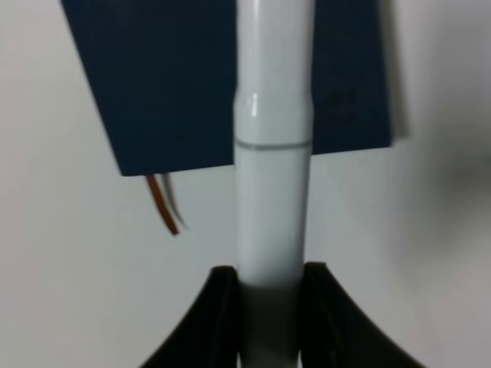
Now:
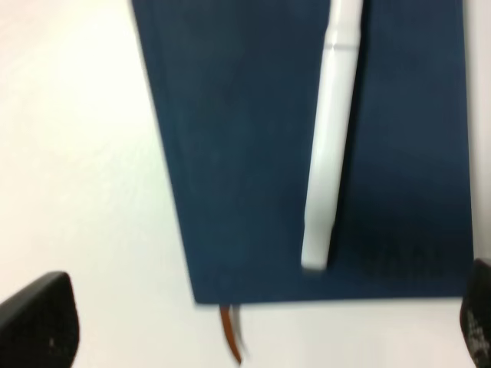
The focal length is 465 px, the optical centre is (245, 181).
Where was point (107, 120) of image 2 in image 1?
out of view
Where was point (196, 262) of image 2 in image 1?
[116, 133]
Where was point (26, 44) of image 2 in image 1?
out of view
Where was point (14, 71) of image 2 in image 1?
out of view
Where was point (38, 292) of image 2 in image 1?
on the gripper
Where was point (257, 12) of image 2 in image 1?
out of view
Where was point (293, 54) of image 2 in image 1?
out of view
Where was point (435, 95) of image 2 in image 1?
out of view
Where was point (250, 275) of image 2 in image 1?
[170, 142]
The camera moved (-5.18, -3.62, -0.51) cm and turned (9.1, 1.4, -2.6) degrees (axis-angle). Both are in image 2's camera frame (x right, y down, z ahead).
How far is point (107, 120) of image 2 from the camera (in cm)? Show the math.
Same point in image 1: out of view, so can't triangulate
Estimated depth ≈ 27.7 cm
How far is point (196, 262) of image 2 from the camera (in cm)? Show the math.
Same point in image 1: (116, 133)
Lens distortion: small
Without the rotation = (116, 133) rotated by (-9.1, -1.4, 2.6) degrees = (105, 201)
Parallax in x = 105 − 196 = -91 px
Pixels from centre = 105 − 245 = -140 px
Depth = (focal length × move right − pixels from centre × move ahead) ÷ parallax = (465 × (-5.18) − (-140) × (-0.51)) ÷ (-91) = (-2408.7 − 71.4) ÷ (-91) = -2480.1 ÷ (-91) = 27.3 cm
